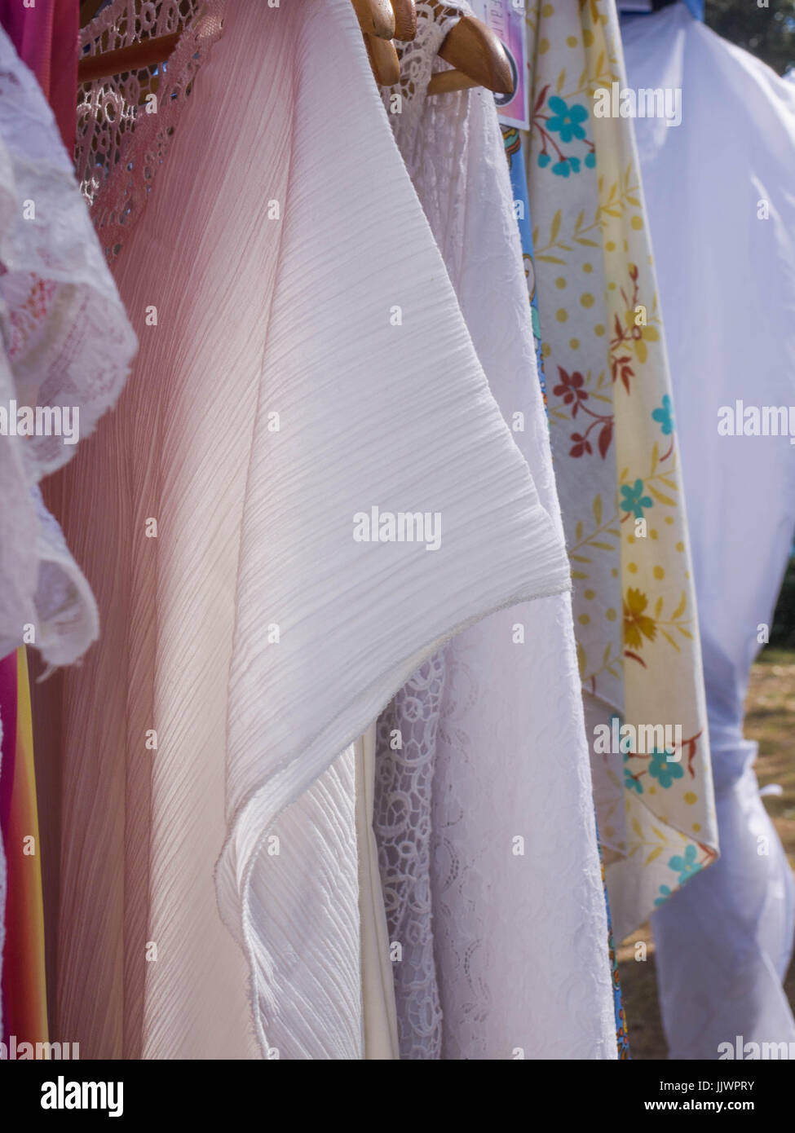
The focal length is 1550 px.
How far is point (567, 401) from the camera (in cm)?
196.4
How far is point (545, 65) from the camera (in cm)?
190.3
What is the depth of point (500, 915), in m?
1.442
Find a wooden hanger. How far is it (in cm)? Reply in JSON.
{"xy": [473, 60], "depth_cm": 142.4}
